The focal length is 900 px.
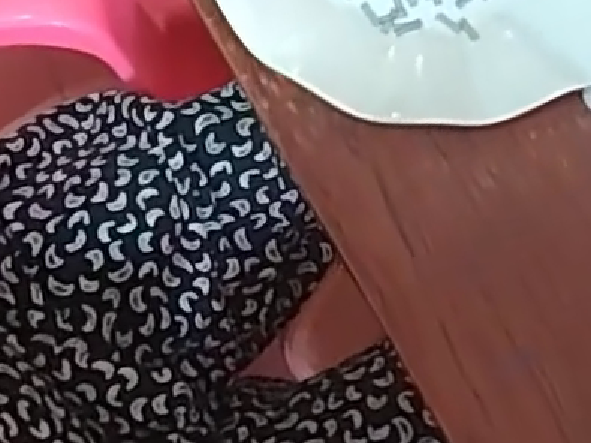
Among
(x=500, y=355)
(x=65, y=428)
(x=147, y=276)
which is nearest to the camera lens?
(x=500, y=355)

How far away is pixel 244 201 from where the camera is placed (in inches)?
18.57

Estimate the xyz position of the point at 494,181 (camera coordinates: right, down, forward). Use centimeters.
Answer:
(7.8, -1.6, 35.3)

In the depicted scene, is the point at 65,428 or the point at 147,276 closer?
the point at 65,428

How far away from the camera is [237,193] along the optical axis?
46.8 cm

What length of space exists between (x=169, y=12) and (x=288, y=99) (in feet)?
0.829

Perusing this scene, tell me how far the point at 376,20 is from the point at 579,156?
9.6 centimetres

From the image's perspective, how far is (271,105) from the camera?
14.10 inches

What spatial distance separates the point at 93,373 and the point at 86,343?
0.019 m

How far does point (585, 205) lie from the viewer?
35.3 centimetres

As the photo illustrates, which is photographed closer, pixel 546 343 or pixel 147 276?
pixel 546 343

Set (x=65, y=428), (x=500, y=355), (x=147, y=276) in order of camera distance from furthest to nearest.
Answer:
1. (x=147, y=276)
2. (x=65, y=428)
3. (x=500, y=355)

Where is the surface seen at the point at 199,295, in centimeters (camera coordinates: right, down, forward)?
(-4.8, 3.7, 46.3)

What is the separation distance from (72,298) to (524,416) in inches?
9.03

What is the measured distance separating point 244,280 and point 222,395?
0.223 ft

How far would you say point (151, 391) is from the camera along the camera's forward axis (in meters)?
0.445

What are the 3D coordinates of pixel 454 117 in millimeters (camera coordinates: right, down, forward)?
(59, -39, 336)

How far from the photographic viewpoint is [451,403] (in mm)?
340

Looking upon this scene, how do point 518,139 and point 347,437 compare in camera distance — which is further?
point 347,437

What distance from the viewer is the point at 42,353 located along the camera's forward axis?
1.451 ft

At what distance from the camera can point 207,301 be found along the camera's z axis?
1.531ft

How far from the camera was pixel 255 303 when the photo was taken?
50.0cm

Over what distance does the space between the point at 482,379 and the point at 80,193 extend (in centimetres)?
23.1
